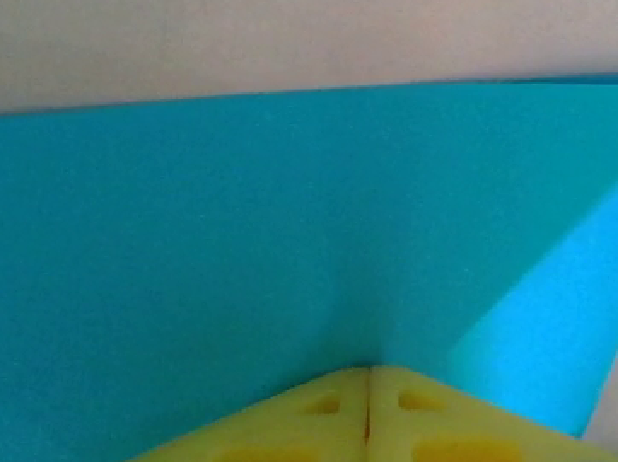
Operator: Please state the horizontal and vertical adjustment that aligns the gripper's axis with the paper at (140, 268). Measure in centimetres. Round it.
Robot: left: 2 cm; up: 3 cm
